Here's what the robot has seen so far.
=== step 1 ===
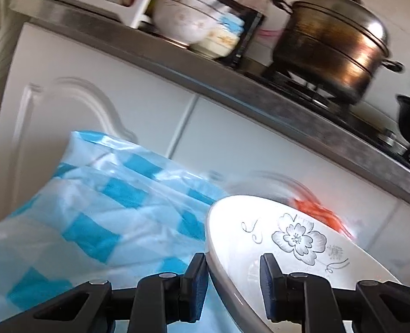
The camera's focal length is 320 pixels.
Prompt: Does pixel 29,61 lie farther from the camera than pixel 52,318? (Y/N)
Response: Y

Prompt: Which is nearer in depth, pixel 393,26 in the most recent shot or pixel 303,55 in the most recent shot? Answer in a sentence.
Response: For pixel 393,26 in the most recent shot versus pixel 303,55 in the most recent shot, closer to the camera is pixel 303,55 in the most recent shot.

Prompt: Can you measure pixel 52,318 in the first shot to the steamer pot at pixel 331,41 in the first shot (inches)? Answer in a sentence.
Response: Between pixel 52,318 in the first shot and the steamer pot at pixel 331,41 in the first shot, the distance is 24.6 in.

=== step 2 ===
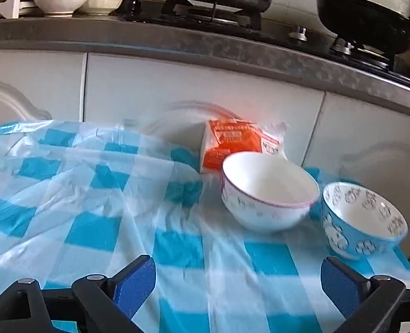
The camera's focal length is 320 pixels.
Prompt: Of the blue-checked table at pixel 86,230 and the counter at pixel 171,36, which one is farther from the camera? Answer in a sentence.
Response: Of the counter at pixel 171,36 and the blue-checked table at pixel 86,230, the more remote from the camera is the counter.

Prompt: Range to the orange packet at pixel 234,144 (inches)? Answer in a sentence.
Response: The camera is separated from the orange packet at pixel 234,144 by 17.3 in.

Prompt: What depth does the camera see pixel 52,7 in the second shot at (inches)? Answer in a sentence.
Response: Pixel 52,7 in the second shot is at a depth of 17.9 in.

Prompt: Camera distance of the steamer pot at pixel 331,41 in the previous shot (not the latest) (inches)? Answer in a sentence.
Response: The steamer pot at pixel 331,41 in the previous shot (not the latest) appears at a camera distance of 21.9 in.

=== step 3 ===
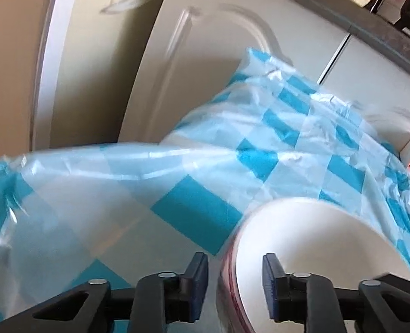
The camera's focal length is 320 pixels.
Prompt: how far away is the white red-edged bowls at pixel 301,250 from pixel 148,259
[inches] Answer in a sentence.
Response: The distance separating pixel 148,259 and the white red-edged bowls at pixel 301,250 is roughly 3.6 in.

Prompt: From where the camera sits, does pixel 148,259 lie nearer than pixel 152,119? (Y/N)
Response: Y

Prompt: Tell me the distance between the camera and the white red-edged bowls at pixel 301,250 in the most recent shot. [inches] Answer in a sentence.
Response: The depth at the white red-edged bowls at pixel 301,250 in the most recent shot is 7.3 in.

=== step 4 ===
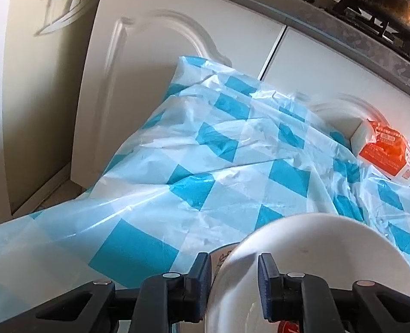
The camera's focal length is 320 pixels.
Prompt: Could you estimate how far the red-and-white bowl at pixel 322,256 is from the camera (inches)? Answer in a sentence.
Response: The red-and-white bowl at pixel 322,256 lies at roughly 6.5 in from the camera.

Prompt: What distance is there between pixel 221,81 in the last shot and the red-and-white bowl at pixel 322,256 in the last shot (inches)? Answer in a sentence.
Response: The direct distance between pixel 221,81 in the last shot and the red-and-white bowl at pixel 322,256 in the last shot works out to 15.3 in.

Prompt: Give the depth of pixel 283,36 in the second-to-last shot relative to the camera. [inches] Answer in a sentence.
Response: The camera's distance to pixel 283,36 in the second-to-last shot comes out to 24.9 in.

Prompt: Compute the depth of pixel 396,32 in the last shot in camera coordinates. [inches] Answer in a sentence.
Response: Pixel 396,32 in the last shot lies at roughly 24.1 in from the camera.

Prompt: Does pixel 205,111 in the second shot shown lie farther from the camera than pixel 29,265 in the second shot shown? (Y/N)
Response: Y

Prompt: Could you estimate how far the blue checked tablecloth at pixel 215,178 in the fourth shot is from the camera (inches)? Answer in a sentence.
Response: The depth of the blue checked tablecloth at pixel 215,178 in the fourth shot is 12.1 in.

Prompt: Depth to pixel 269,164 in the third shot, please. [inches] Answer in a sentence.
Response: The distance between the lens and pixel 269,164 in the third shot is 11.5 in.

